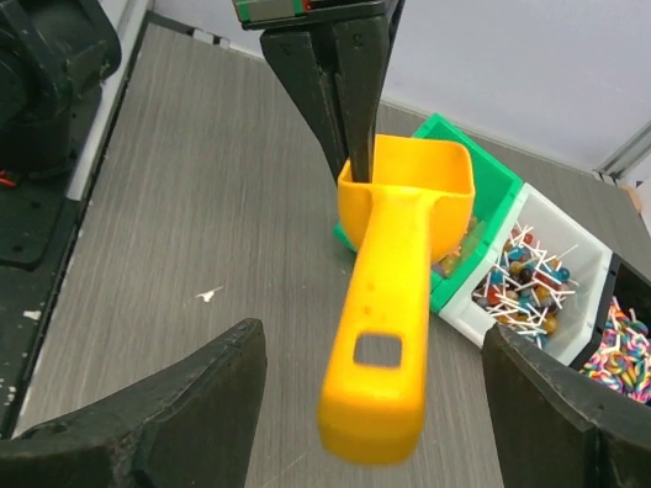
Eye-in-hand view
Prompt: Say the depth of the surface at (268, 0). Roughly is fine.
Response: 22cm.

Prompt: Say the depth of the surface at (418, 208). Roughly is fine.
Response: 19cm.

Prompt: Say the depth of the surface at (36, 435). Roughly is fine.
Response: 8cm.

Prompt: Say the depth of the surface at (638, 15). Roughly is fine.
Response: 65cm.

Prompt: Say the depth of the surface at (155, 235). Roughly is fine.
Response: 45cm.

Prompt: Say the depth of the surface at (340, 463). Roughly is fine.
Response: 38cm.

